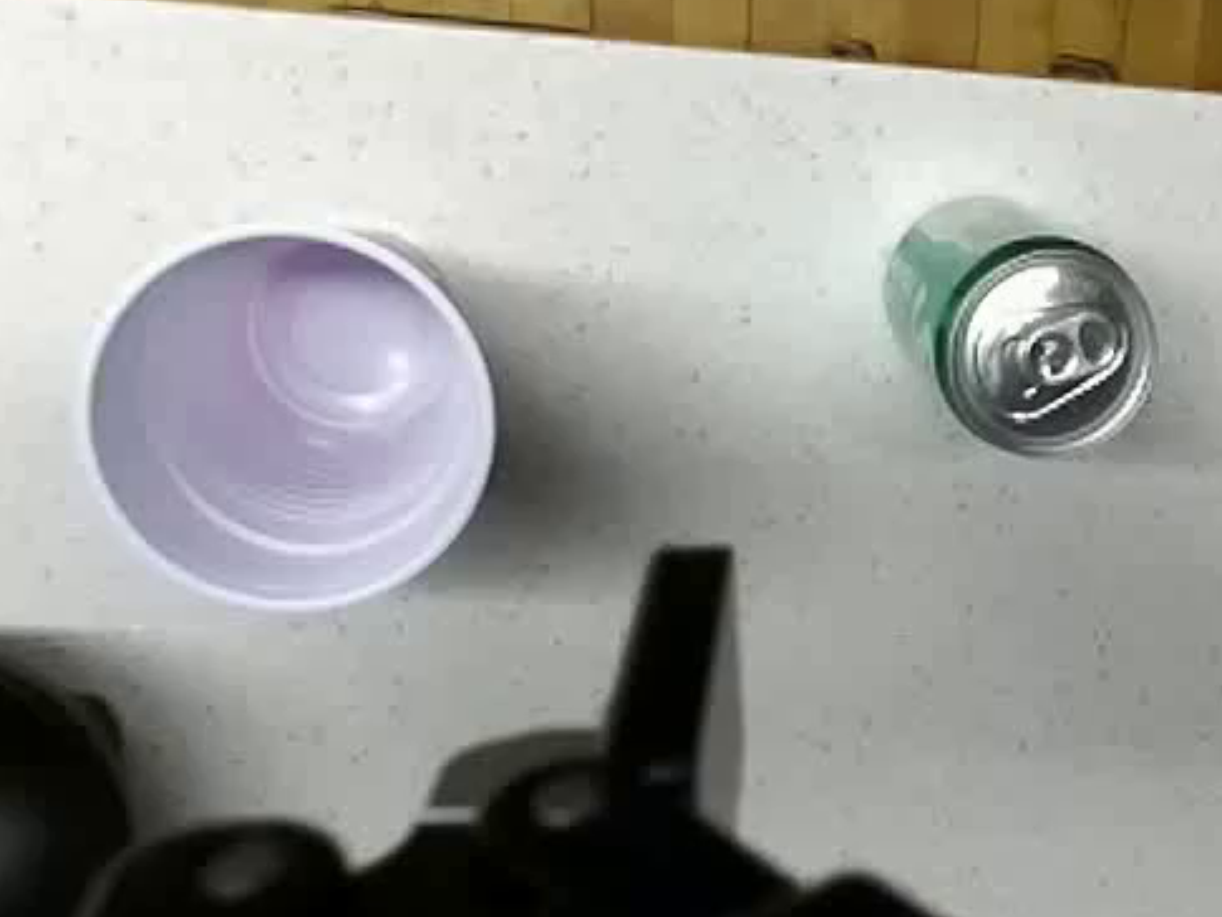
The can is roughly 5.4 cm across.
The z-distance from the camera to the can is 45.9 cm.
